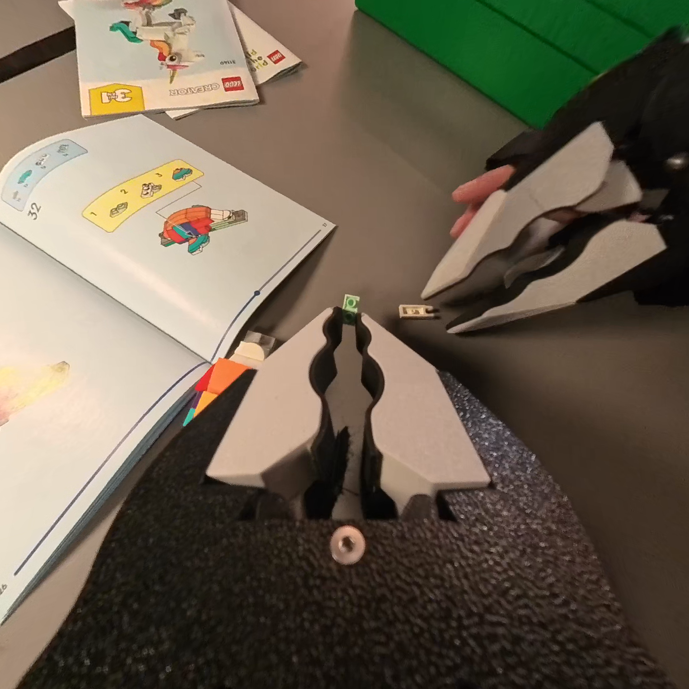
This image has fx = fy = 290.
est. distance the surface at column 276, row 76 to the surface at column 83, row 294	0.237 m
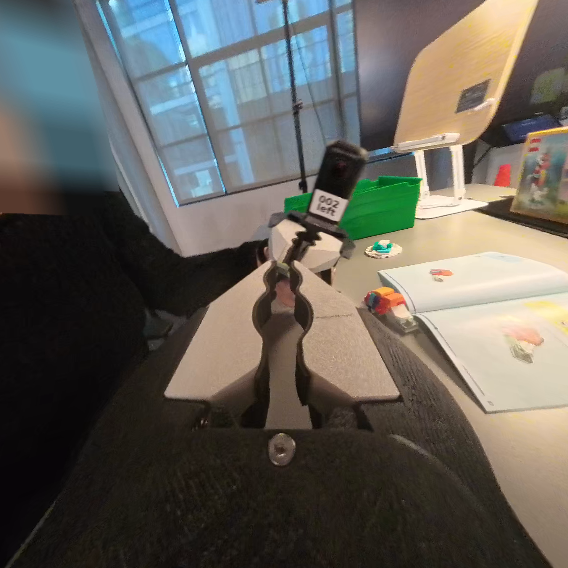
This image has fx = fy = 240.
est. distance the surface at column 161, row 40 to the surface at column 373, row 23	2.493 m
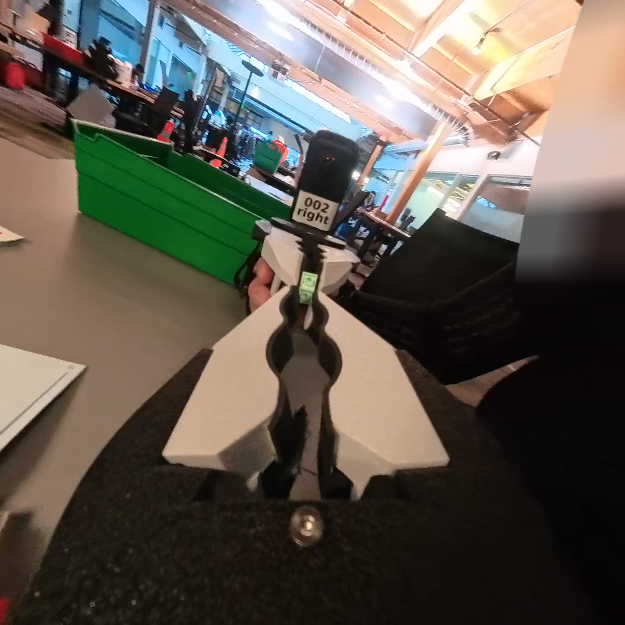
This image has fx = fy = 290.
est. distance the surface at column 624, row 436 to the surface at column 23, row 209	0.589 m
